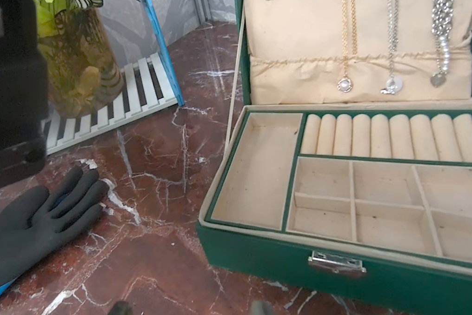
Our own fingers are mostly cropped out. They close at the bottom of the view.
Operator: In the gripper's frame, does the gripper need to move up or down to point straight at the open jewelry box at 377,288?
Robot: down
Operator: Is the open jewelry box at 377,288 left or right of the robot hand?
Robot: right
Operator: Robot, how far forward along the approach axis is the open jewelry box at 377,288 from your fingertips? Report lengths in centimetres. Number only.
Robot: 9.9
